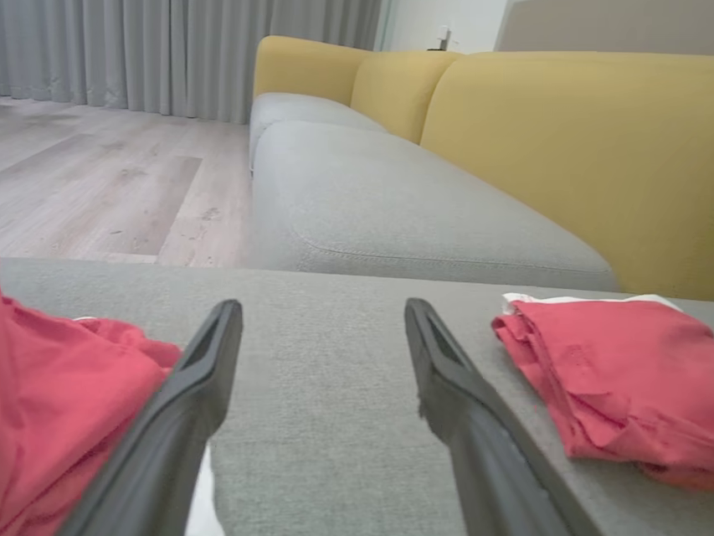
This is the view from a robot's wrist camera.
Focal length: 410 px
Q: How far is the yellow backrest at [624, 156] from where the picture was taken (feet)? Tell me briefly.
A: That's 2.5 feet.
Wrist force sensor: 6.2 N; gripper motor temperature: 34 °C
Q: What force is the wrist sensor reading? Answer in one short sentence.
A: The wrist force sensor reads 6.2 N.
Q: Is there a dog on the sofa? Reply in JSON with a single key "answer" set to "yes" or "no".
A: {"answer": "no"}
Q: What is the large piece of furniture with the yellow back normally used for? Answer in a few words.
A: Sitting or lounging
Q: Estimate depth: point [74, 18]. [feet] Tell me briefly.
A: Depth: 9.2 feet.
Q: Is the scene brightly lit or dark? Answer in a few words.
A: Brightly lit
